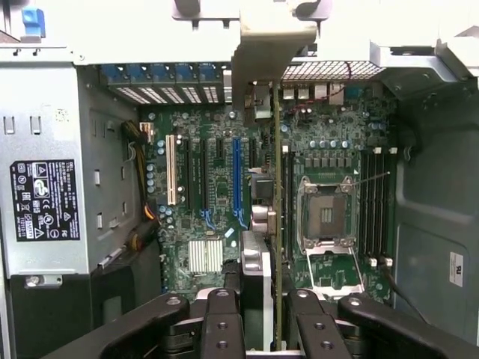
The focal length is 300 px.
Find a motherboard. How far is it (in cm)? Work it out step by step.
Pixel: (337, 138)
Edge pixels: (148, 192), (393, 192)
Size in pixels = 393 - 148 = 245 px
Real size ≈ 31.6 cm
Distance = focal length × real size / size in pixels = 300 × 31.6 / 245 = 38.7 cm
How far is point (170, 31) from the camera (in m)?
0.38
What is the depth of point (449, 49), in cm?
22.9
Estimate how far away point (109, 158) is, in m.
0.28
